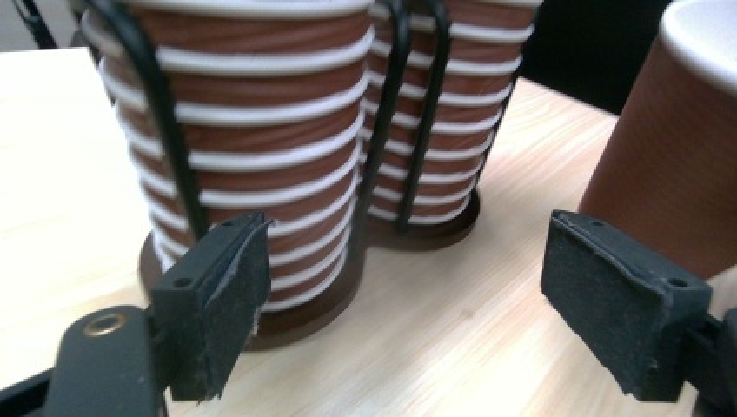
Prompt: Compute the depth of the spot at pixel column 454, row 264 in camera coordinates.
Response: It's roughly 0.212 meters from the lens.

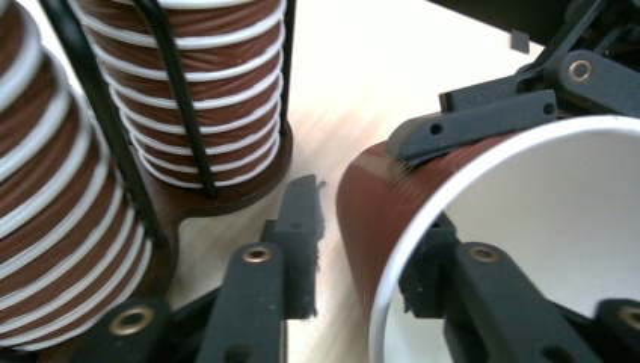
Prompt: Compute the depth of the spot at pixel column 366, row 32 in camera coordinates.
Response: It's roughly 0.339 meters from the lens.

